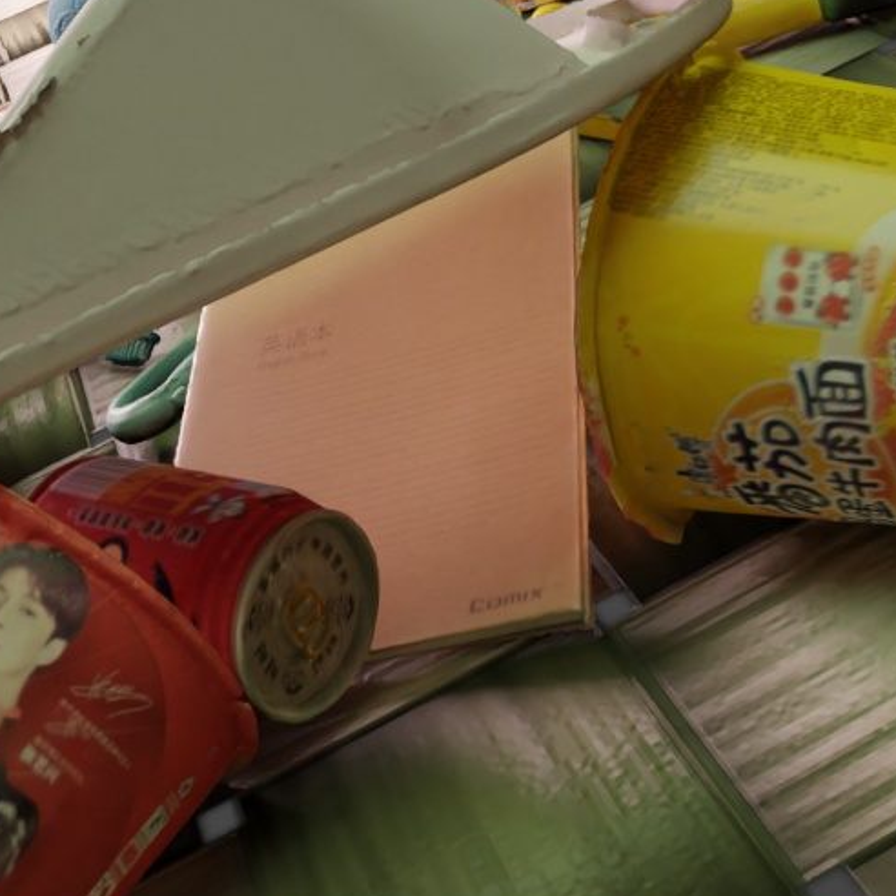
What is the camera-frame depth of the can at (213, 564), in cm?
48.4
